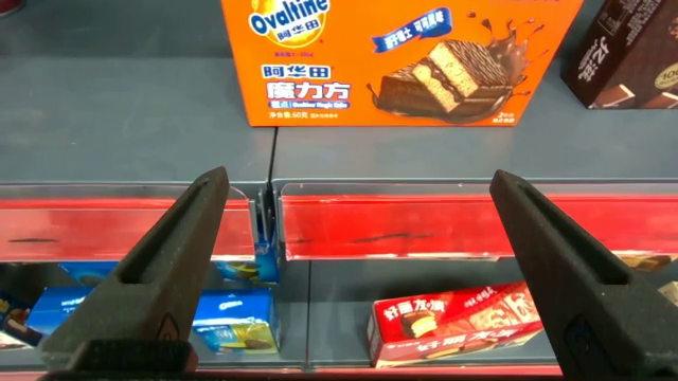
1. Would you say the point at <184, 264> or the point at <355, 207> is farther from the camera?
the point at <355, 207>
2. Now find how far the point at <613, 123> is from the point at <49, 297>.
about 23.9 in
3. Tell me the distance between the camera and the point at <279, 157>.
about 8.3 in
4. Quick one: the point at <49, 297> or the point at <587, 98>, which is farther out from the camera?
the point at <49, 297>
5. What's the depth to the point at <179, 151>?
about 8.4 in
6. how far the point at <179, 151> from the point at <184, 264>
about 5.8 in
